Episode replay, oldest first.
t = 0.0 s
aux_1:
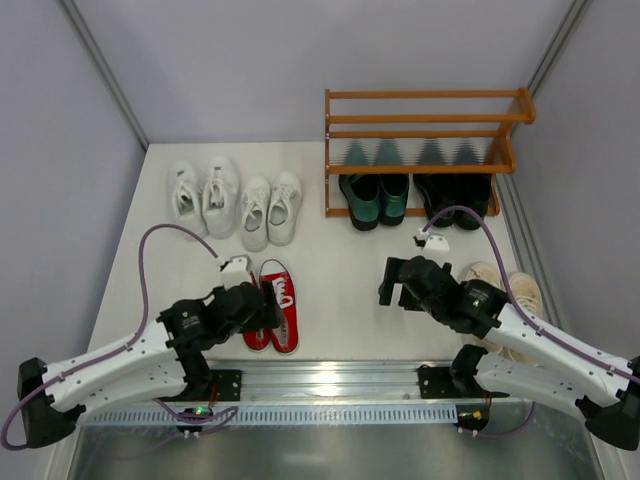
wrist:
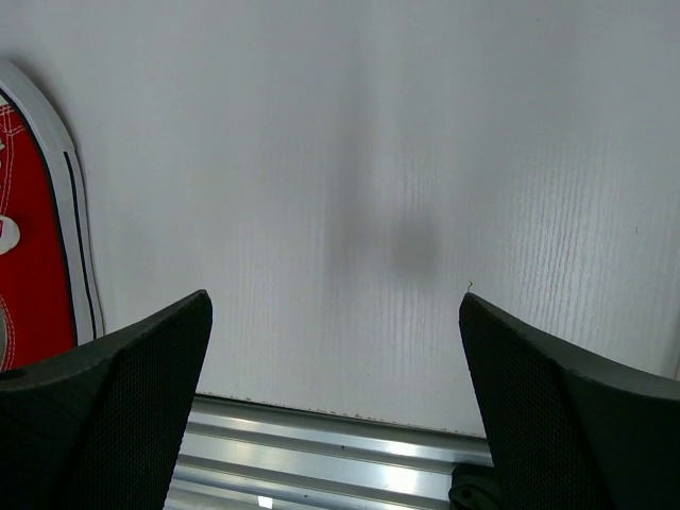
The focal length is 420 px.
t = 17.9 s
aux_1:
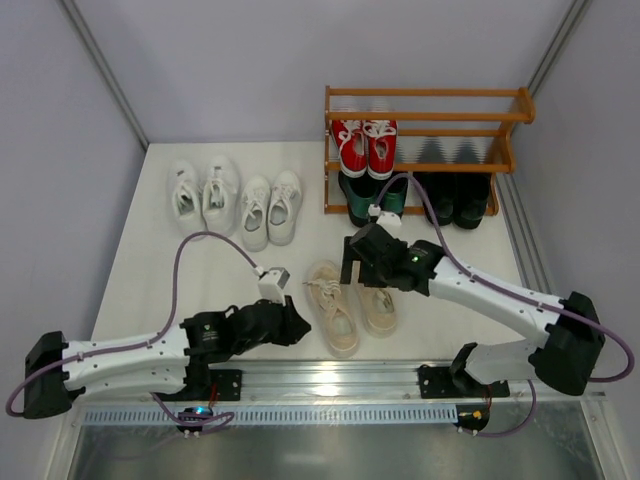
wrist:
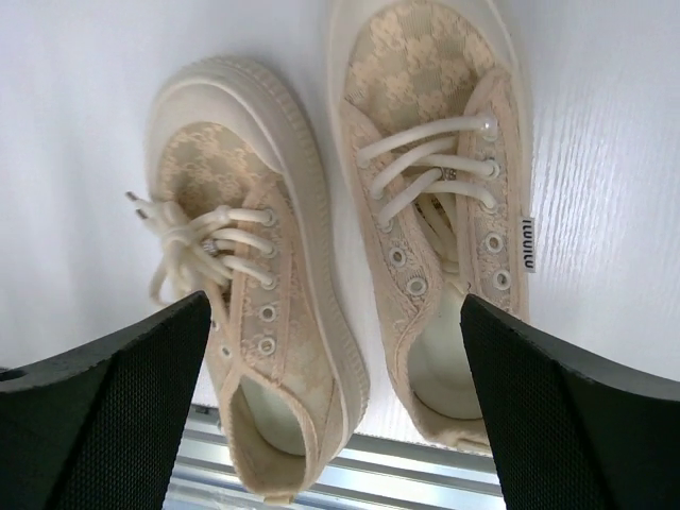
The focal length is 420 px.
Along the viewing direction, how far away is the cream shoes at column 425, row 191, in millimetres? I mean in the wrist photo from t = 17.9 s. 178 millimeters from the camera.
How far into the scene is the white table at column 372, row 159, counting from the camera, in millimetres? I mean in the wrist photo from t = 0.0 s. About 266 millimeters from the camera.
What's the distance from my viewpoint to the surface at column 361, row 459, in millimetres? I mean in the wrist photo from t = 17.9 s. Approximately 310 millimeters.
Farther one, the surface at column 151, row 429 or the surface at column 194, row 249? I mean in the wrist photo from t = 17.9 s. The surface at column 194, row 249.
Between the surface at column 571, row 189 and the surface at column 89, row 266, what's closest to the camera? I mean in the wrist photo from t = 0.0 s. The surface at column 571, row 189, I think.
